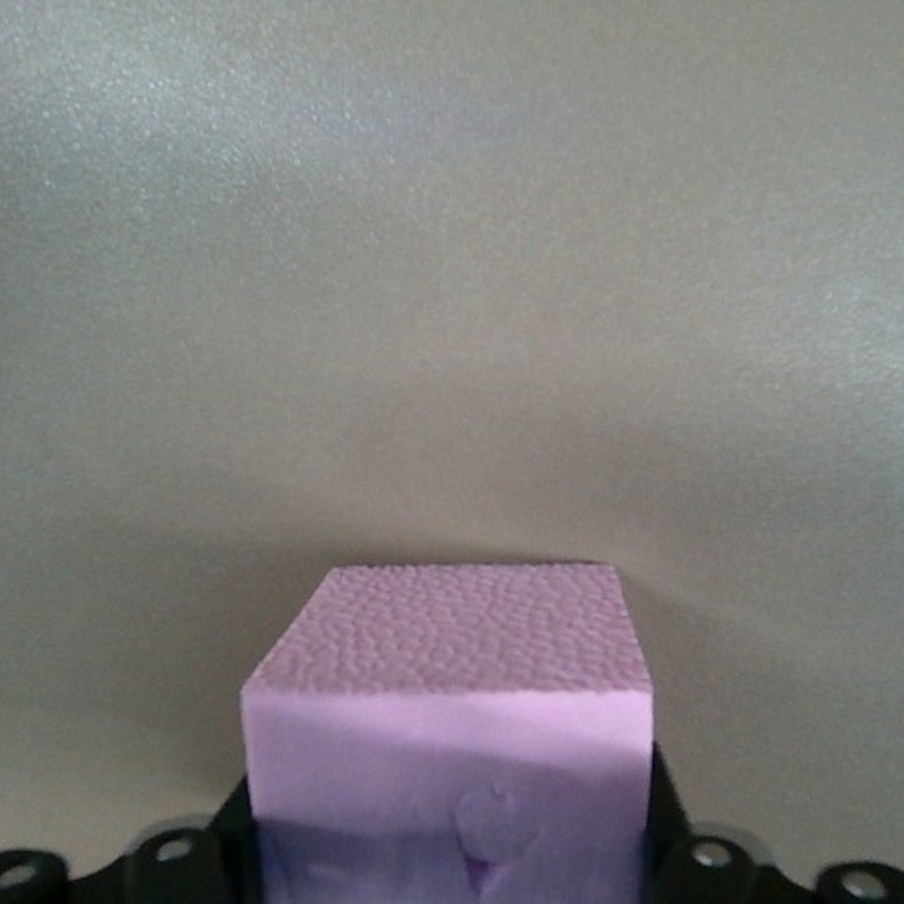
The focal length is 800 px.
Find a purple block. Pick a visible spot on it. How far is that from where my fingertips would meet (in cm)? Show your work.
Where the fingertips would meet: pixel (463, 799), depth ≈ 16.4 cm
Purple block: pixel (450, 716), depth ≈ 11.7 cm
Ahead = object depth - fingertip depth = 11.7 - 16.4 = -4.7 cm
Right of the fingertips ≈ 0.1 cm
Down from the fingertips ≈ -3.0 cm
Straight-line distance = sqrt(ahead^2 + right^2 + down^2) = sqrt((-4.7)^2 + 0.1^2 + (-3.0)^2) = 5.6 cm
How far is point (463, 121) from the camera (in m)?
0.150
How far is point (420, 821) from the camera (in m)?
0.121
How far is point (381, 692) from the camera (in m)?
0.116
